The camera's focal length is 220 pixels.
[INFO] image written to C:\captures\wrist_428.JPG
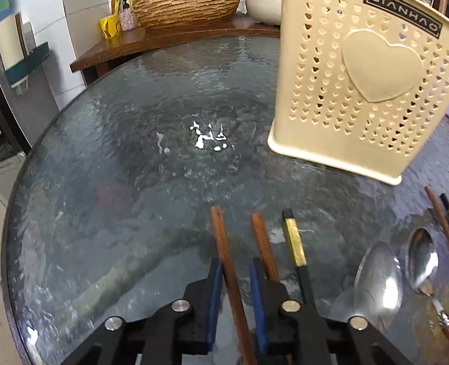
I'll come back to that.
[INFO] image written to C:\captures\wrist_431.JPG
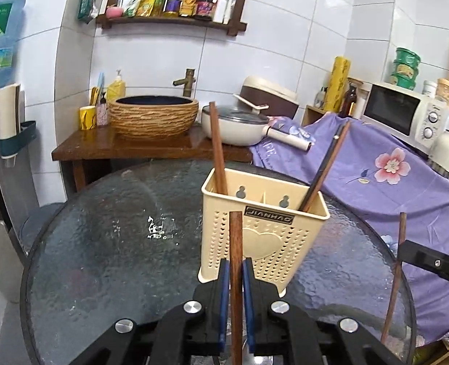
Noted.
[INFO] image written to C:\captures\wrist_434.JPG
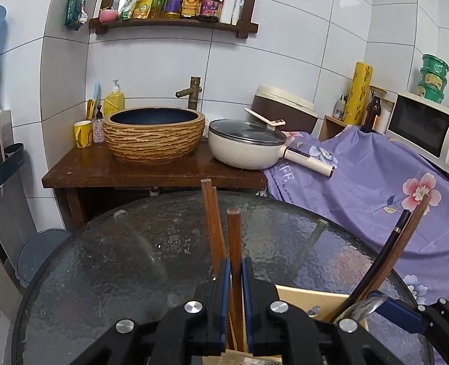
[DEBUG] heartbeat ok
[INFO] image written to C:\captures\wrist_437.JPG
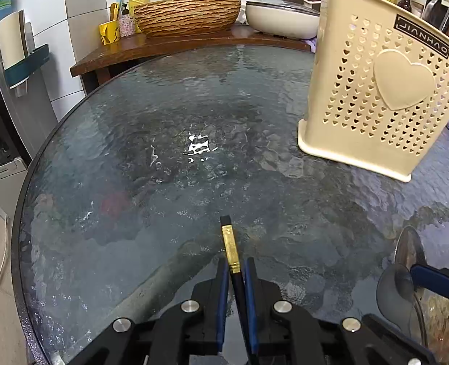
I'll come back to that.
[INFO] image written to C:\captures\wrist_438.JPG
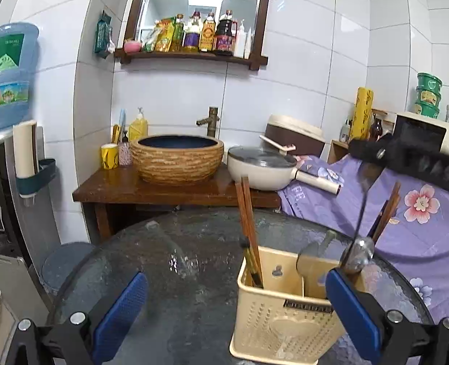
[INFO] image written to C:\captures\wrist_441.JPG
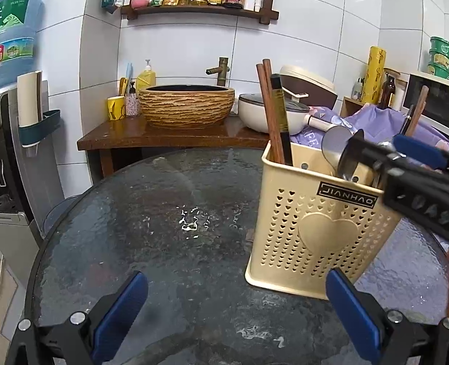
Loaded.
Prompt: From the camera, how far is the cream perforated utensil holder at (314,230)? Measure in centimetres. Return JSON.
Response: {"result_cm": 18.7}

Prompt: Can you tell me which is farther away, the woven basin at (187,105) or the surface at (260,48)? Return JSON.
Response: {"result": "surface at (260,48)"}

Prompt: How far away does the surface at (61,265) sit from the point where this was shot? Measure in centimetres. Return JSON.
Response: {"result_cm": 23.7}

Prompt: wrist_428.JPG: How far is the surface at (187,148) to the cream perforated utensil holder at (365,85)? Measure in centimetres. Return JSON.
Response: {"result_cm": 15.6}

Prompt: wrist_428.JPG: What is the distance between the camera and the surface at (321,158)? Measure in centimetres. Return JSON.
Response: {"result_cm": 17.9}

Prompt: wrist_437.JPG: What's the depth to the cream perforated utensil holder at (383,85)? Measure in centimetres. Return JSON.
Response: {"result_cm": 12.7}

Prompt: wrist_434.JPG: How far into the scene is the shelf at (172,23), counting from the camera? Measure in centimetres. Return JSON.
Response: {"result_cm": 79.4}

